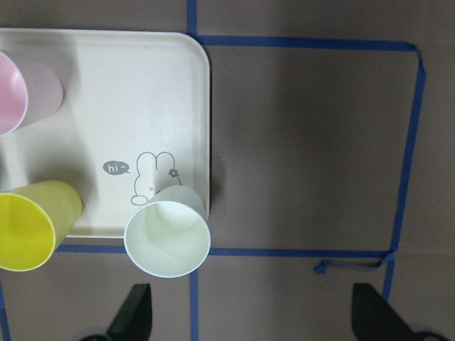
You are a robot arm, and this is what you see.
Operator: In the camera view, is neither 'the gripper is left of the white cup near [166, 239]' nor 'the white cup is right of the gripper' false?
Robot: no
Operator: As the camera sees it, are both 'the gripper isn't left of the white cup' and 'the white cup isn't right of the gripper' true?
Robot: yes
